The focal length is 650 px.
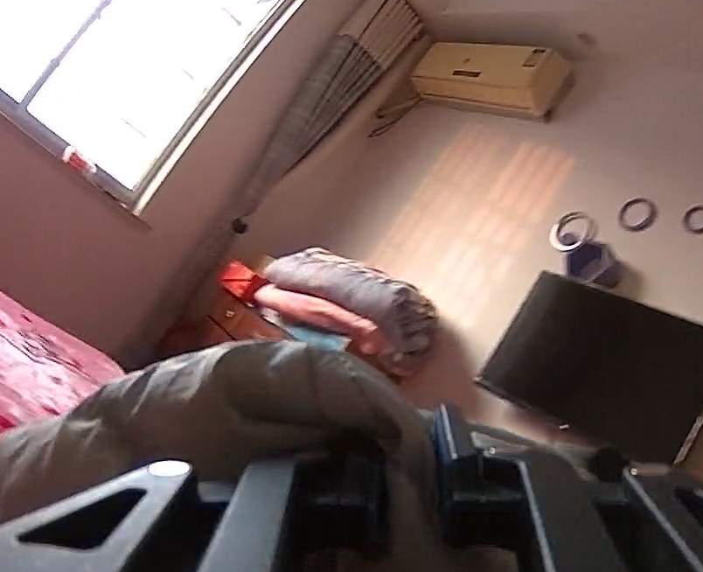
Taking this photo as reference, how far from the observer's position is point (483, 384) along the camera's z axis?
1.889 meters

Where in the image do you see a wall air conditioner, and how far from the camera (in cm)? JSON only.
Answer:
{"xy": [487, 77], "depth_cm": 248.9}

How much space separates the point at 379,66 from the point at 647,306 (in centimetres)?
171.3

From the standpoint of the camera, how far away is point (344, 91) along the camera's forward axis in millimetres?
2788

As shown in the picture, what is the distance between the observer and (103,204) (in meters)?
2.502

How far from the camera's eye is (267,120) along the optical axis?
9.026 ft

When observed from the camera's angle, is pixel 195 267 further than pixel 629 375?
Yes

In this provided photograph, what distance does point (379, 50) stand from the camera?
2.816 metres

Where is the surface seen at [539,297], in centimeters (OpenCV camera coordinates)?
(55.5, 3.6, 190.2)

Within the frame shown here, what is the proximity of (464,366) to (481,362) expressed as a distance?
0.200 ft

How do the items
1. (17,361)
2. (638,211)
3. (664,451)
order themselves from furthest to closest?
(638,211) → (664,451) → (17,361)

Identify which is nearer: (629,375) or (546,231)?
(629,375)

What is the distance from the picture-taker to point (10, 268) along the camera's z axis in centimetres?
234.6

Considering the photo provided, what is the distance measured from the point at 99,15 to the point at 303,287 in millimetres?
1329

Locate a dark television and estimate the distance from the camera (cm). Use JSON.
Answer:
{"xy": [602, 372], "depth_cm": 165.0}

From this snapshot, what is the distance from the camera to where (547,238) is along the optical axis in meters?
2.099

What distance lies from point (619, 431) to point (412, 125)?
173.8 cm

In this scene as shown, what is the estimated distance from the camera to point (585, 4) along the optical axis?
217.9 centimetres

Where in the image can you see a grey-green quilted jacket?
(211, 416)

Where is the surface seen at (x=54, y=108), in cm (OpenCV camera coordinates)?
(-115.6, -67.1, 230.8)
